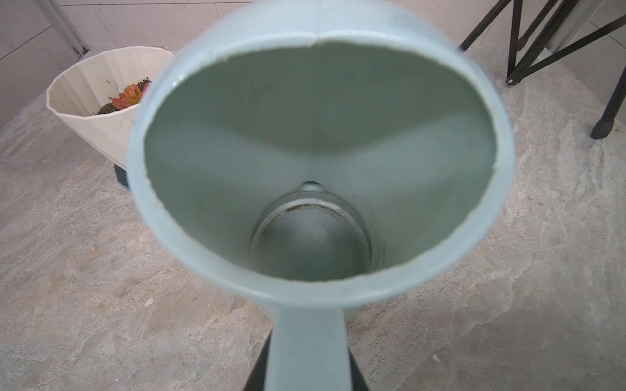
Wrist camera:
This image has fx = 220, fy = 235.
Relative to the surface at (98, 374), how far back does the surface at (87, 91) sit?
6.7 centimetres
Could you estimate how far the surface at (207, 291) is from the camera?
24.9 centimetres
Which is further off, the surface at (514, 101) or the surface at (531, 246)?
The surface at (514, 101)
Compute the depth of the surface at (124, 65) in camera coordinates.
28.3 centimetres
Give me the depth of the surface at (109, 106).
29.3 centimetres
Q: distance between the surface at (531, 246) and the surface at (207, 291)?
38.6 centimetres
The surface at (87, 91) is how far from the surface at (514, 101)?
67.3 centimetres
